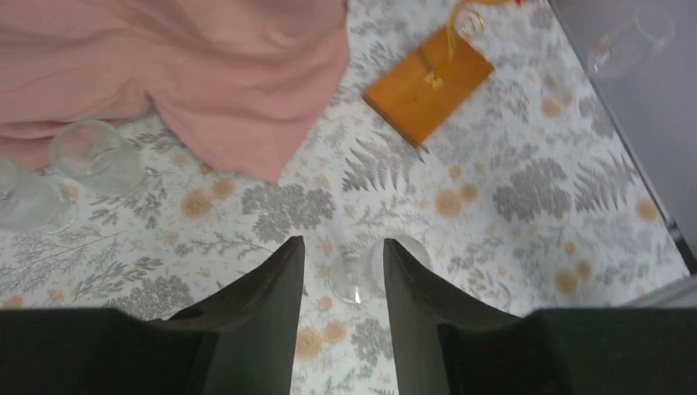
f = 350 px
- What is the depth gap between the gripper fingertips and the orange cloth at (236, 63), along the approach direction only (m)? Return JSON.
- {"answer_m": 0.352}
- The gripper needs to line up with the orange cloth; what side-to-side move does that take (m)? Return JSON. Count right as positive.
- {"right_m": -0.148}
